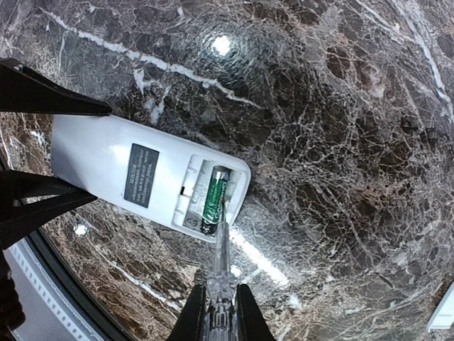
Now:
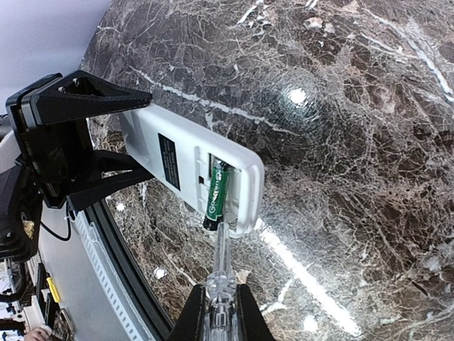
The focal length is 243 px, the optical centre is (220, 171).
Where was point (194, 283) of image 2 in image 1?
[132, 279]
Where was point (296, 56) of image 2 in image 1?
[267, 7]
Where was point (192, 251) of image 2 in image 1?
[124, 243]
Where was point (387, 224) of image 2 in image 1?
[361, 221]
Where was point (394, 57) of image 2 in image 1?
[389, 34]
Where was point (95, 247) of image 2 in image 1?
hidden
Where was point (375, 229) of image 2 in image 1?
[348, 225]
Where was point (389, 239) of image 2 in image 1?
[361, 235]
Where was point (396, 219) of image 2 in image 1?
[371, 215]
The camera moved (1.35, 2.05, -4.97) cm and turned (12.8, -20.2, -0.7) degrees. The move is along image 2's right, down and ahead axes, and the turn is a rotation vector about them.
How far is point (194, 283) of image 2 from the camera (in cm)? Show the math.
Same point in image 1: (132, 279)
Lens distortion: too large to triangulate
Depth by eye ≈ 22.8 cm
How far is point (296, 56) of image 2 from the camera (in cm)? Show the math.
Same point in image 1: (267, 7)
Lens distortion: too large to triangulate
Depth by eye ≈ 17.7 cm
